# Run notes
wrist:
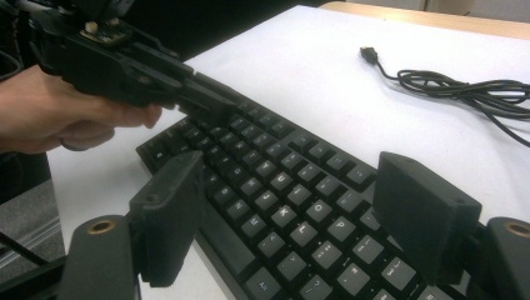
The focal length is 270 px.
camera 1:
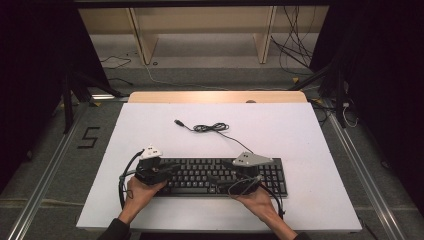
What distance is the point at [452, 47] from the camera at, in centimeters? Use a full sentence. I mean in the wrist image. From where the picture was taken, the point at [452, 47] is about 32.8 centimeters away.
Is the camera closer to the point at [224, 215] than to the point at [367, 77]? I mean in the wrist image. Yes
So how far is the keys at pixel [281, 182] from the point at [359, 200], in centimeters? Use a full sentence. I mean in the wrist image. The keys at pixel [281, 182] and the point at [359, 200] are 5.6 centimeters apart.
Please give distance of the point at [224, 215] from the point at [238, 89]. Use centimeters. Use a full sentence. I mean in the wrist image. Measured point to point, the point at [224, 215] and the point at [238, 89] are 20.2 centimeters apart.
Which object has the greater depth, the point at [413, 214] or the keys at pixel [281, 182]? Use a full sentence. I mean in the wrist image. Of the point at [413, 214] and the keys at pixel [281, 182], the one sitting further away is the keys at pixel [281, 182].
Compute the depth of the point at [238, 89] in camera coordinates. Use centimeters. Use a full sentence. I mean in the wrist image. The range from the camera to the point at [238, 89] is 35.6 centimeters.
